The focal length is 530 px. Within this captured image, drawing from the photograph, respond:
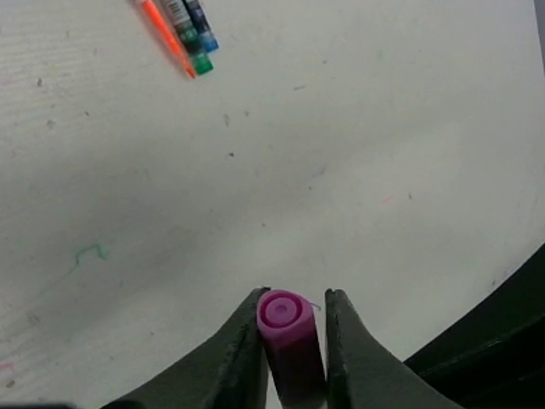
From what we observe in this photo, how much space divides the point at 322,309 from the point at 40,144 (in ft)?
0.672

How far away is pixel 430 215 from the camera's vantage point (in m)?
0.448

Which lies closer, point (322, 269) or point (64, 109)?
point (64, 109)

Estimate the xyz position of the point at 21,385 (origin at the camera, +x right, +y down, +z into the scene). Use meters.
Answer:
(-0.111, 0.080, 0.247)

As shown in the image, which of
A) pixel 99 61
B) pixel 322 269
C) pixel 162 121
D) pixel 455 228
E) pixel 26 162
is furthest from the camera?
pixel 455 228

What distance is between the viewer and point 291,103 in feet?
1.139

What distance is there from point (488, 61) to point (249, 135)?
12.39 inches

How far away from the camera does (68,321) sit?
0.852 feet

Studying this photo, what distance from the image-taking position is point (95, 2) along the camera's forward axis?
267 millimetres

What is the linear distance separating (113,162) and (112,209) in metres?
0.024

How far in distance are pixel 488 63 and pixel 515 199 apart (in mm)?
151

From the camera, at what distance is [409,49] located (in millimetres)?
428

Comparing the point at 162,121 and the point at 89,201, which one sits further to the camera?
the point at 162,121

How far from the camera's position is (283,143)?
34.2cm

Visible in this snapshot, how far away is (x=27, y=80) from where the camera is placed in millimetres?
248

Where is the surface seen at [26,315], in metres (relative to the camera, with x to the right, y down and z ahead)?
(-0.109, 0.050, 0.248)

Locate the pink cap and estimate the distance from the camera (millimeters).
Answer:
[282, 317], 114 millimeters

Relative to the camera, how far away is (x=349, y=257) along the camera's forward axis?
383 millimetres
